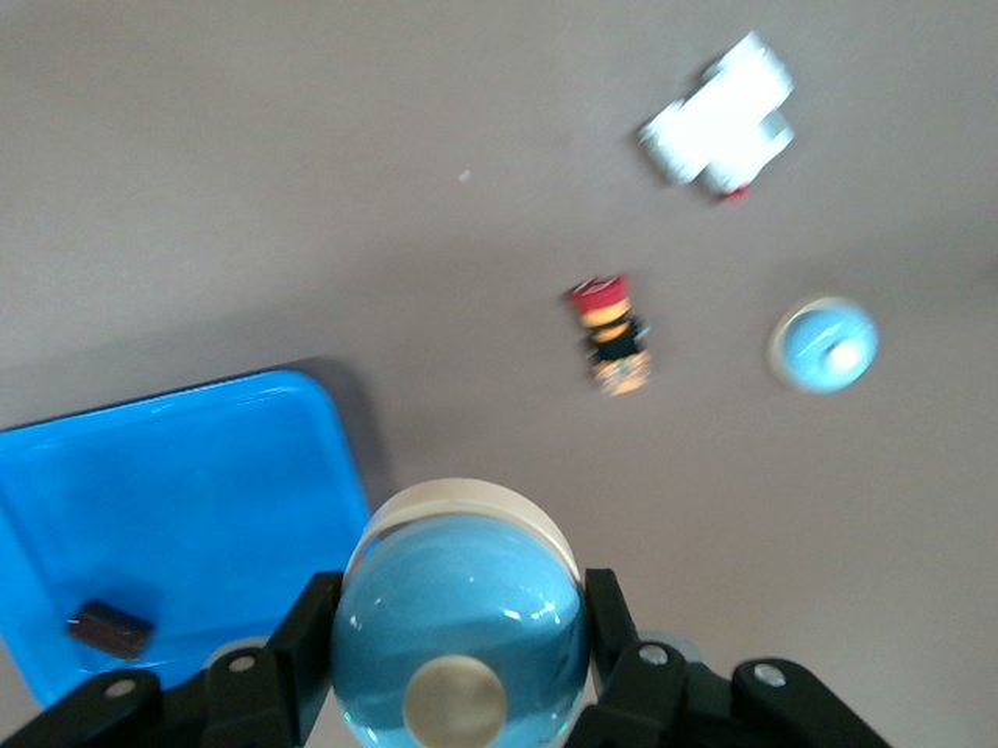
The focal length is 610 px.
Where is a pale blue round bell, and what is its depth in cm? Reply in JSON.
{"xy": [822, 349], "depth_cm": 40.3}
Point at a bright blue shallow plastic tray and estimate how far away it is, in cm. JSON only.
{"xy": [189, 510], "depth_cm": 48.5}
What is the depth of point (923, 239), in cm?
41.1
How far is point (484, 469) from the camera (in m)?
0.469
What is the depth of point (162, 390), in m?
0.459
